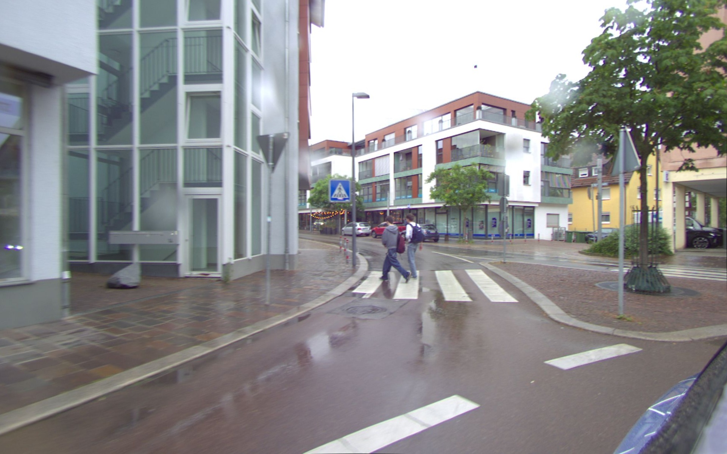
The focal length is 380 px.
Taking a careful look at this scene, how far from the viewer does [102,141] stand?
33.7 ft

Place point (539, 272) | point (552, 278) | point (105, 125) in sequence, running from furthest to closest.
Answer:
point (105, 125), point (539, 272), point (552, 278)

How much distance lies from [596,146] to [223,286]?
9176 millimetres

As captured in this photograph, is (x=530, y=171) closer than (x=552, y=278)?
No

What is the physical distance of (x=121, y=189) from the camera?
12623 mm

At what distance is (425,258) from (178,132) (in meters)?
10.0

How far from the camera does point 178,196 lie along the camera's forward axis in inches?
383

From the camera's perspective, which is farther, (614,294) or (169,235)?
(169,235)

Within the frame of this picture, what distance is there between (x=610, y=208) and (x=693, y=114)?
4241 centimetres

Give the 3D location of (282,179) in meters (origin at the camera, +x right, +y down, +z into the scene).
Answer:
(-2.48, -1.36, 12.25)

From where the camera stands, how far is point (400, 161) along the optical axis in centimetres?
4288

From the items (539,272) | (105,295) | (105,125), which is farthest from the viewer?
(105,125)

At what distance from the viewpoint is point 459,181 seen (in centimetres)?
2974

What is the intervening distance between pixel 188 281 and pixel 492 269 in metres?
8.76

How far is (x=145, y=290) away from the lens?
7852 mm

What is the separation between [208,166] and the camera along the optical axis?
12770 mm

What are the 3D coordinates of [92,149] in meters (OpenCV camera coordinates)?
(-7.03, -1.88, 9.96)

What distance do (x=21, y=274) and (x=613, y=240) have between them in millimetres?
19496

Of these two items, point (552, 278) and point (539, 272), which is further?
point (539, 272)

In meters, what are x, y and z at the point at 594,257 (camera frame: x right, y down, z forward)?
(10.26, 1.44, 16.34)

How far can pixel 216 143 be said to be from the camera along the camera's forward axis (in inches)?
382

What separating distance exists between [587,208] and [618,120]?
43565mm

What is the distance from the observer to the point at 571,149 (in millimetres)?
9318
